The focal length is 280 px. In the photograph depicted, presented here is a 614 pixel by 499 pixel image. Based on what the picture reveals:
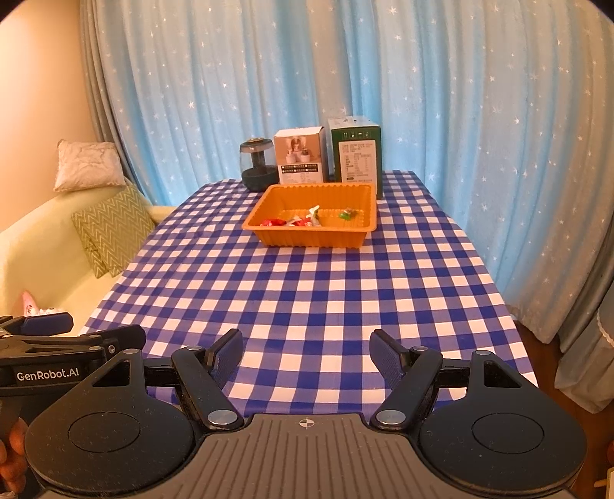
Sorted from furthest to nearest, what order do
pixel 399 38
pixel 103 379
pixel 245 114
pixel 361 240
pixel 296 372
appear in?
pixel 245 114
pixel 399 38
pixel 361 240
pixel 296 372
pixel 103 379

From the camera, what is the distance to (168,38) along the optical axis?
0.890 m

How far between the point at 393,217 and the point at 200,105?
3.322ft

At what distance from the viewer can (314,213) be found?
0.650 metres

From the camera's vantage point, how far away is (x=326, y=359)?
0.376 meters

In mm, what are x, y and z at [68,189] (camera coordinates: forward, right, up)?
(1082, -1250, 400)

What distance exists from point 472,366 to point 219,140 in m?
1.337

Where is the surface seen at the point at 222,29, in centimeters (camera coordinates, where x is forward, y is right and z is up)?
(83.5, -33.9, 95.6)

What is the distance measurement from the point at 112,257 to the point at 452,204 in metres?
1.551

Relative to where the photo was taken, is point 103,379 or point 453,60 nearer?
point 103,379

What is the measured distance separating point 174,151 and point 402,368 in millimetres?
1568

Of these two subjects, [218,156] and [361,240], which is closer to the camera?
[361,240]

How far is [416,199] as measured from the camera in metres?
0.736

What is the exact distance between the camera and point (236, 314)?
466 mm

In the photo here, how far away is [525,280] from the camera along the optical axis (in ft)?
3.475

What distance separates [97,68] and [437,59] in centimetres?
175.3

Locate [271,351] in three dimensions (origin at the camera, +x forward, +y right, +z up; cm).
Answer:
(39.7, -5.0, -12.3)

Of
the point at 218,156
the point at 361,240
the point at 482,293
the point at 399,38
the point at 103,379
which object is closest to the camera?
the point at 103,379

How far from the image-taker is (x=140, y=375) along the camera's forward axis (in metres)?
0.068

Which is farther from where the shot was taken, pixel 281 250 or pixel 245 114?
pixel 245 114

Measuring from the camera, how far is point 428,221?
0.632m

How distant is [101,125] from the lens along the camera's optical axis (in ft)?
4.317

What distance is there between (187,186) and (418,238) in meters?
1.282
